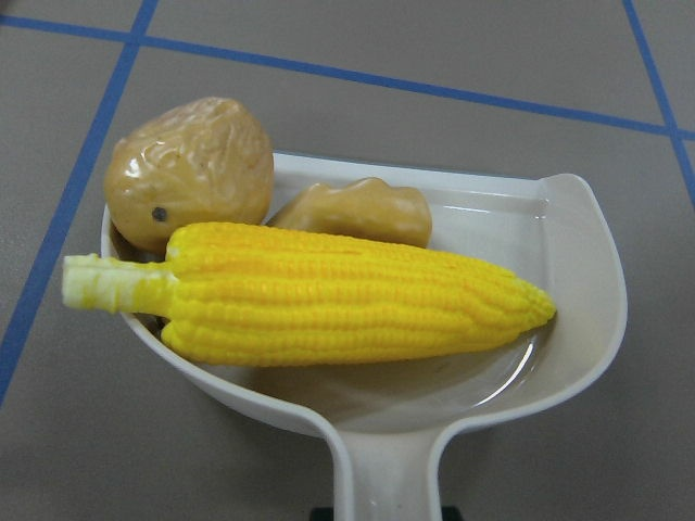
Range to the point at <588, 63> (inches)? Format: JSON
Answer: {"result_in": 15.9}
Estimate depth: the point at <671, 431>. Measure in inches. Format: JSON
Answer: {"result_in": 10.5}
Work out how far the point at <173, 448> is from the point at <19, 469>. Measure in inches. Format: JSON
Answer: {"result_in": 2.4}
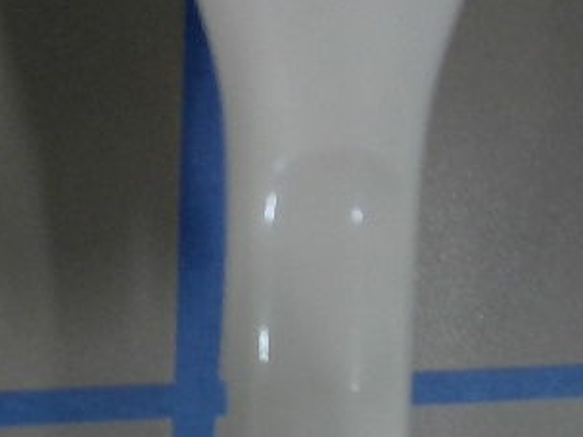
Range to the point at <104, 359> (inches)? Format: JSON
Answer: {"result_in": 7.5}
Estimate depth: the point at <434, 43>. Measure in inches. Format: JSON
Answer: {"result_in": 4.3}
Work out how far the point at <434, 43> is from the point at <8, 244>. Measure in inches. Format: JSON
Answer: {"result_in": 3.9}
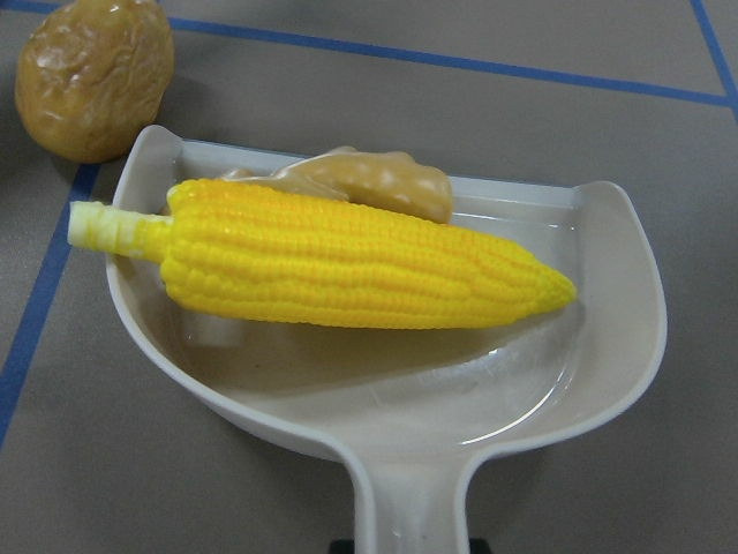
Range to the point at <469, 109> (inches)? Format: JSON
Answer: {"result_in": 13.0}
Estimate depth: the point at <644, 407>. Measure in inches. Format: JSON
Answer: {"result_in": 10.0}
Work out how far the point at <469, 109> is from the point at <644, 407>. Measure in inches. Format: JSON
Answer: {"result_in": 7.6}
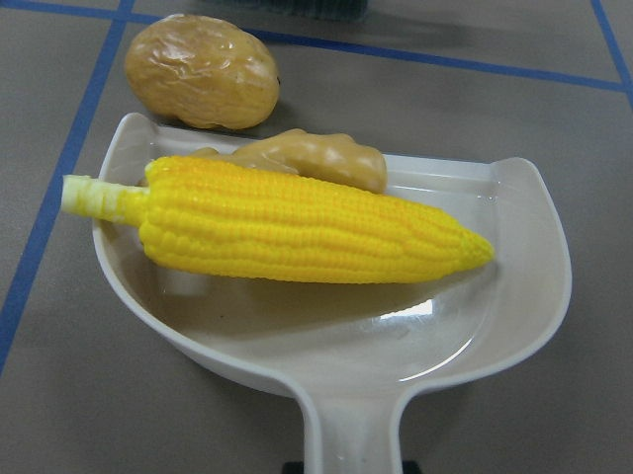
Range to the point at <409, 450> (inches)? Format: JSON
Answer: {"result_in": 8.6}
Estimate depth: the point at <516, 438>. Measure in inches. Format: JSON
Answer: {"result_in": 9.0}
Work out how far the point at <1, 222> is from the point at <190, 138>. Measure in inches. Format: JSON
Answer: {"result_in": 4.4}
